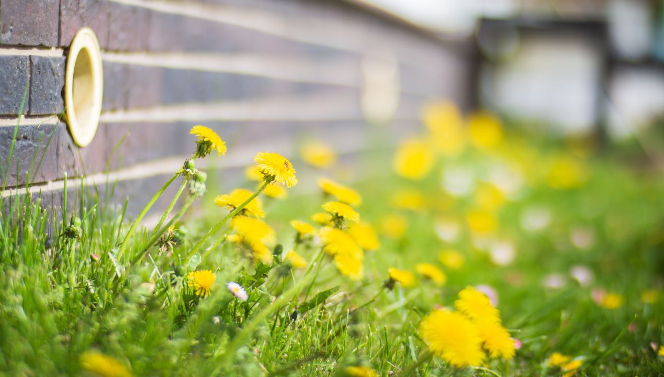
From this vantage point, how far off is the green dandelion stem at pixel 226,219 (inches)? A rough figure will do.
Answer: Roughly 38 in from the viewpoint.
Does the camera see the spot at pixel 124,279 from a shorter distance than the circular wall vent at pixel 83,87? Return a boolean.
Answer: True
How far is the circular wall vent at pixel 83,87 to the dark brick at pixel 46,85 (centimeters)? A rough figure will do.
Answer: I'd say 10 cm.
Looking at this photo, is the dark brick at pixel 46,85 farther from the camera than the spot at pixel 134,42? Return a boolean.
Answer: False
